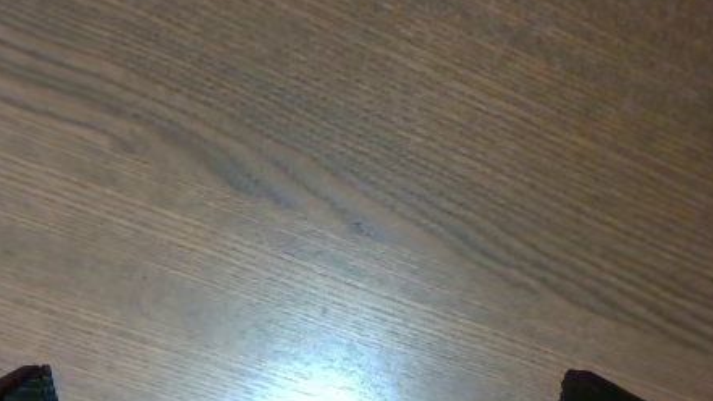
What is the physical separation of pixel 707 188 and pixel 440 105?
121 millimetres

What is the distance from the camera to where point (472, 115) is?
8.13 inches

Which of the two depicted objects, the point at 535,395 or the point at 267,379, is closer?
the point at 267,379

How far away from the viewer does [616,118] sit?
217 millimetres

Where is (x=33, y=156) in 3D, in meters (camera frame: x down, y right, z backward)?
(-0.016, -0.119, -0.181)

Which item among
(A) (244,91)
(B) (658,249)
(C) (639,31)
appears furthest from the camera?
(B) (658,249)

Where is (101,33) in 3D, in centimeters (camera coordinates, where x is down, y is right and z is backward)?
(-5.9, -9.0, -17.5)

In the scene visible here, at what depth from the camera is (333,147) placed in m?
0.200

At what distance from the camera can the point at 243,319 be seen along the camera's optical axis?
21.1 centimetres

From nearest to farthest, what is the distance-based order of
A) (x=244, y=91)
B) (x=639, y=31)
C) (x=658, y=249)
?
(x=244, y=91) → (x=639, y=31) → (x=658, y=249)

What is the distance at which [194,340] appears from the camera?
0.209m

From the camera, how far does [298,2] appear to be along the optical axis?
18.5cm

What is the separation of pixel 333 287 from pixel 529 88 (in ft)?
0.356

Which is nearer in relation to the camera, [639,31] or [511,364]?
[639,31]

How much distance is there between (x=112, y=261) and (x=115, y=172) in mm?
35

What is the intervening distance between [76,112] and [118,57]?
1.00 inches

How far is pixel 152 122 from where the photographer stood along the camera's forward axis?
0.186 m

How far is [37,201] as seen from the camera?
18.5 centimetres

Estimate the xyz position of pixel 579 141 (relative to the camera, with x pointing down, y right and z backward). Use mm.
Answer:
(-23, 87, -217)

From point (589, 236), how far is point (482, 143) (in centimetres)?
6.3

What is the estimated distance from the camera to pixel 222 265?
20.4cm

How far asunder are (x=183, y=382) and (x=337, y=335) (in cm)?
6.7
